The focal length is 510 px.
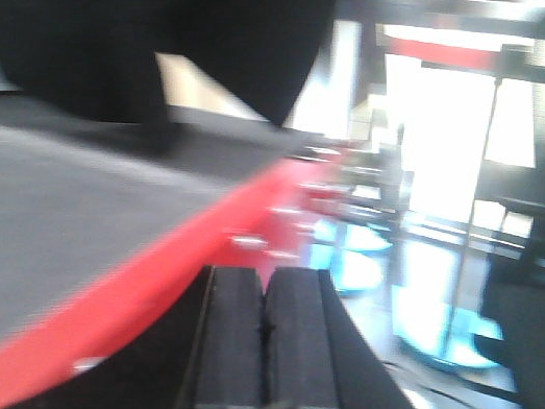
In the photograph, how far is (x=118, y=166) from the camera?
60.5cm

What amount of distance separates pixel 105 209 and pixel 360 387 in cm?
46.0

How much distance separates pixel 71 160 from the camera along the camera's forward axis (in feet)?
1.979

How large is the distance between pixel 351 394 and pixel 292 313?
0.023m

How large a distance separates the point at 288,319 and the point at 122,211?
1.430 feet

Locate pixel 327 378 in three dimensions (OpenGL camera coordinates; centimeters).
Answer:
(0.9, -2.7, -8.2)

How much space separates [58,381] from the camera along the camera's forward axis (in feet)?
0.827

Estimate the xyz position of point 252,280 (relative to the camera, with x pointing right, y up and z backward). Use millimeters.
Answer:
(-4, -16, -109)

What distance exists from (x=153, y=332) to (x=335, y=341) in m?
0.032

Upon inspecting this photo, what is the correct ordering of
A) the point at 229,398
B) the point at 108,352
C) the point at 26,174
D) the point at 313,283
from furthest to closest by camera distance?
the point at 26,174, the point at 108,352, the point at 313,283, the point at 229,398

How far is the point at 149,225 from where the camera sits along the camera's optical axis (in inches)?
19.07

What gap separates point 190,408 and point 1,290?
32.6 centimetres

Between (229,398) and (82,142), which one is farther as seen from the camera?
(82,142)

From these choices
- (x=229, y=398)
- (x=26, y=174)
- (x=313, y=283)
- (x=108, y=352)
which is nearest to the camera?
(x=229, y=398)

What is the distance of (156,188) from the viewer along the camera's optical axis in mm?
568

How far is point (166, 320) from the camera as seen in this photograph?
3.82 inches

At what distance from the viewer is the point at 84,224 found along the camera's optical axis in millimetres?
465

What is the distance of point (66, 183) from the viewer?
1.796 ft

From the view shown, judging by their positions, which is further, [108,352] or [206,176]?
[206,176]

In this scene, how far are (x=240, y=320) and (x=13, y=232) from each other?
39.8 cm

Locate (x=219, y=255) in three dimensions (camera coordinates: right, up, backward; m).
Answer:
(-0.046, -0.044, -0.445)

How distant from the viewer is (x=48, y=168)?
1.890 ft
